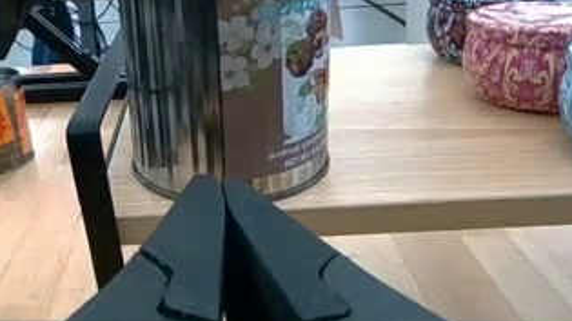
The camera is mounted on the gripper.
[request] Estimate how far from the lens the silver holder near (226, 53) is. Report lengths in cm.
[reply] around 17.5 cm
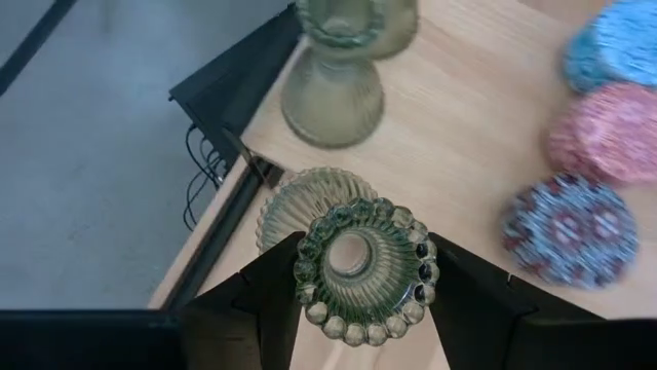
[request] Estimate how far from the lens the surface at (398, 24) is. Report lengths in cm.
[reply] around 22.3 cm
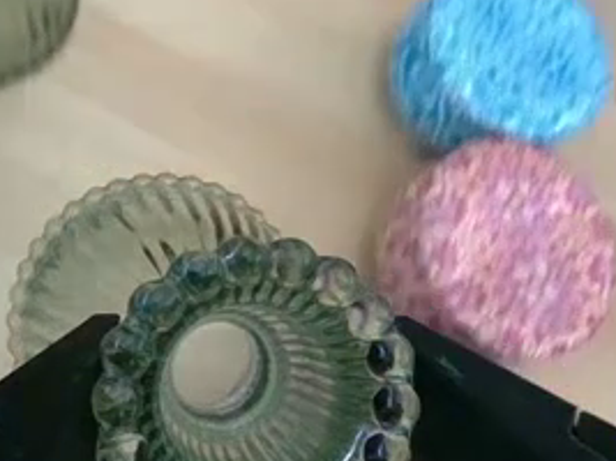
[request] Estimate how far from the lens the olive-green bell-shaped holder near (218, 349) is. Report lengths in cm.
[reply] around 9.3 cm
